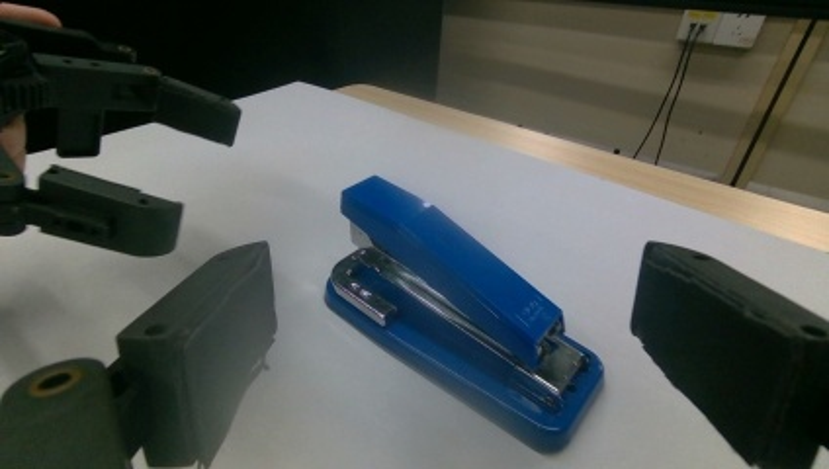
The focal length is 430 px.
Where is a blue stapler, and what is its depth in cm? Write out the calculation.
Pixel: (425, 290)
Opposite edges: (352, 236), (587, 404)
Span in pixels = sqrt((587 - 352)**2 + (404 - 236)**2) = 289 px
Physical span ~ 12.7 cm
Distance = focal length * physical span / span in pixels = 430 * 12.7 / 289 = 18.9 cm
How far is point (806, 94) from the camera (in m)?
1.043
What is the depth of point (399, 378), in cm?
18.2
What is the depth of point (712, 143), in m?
1.203
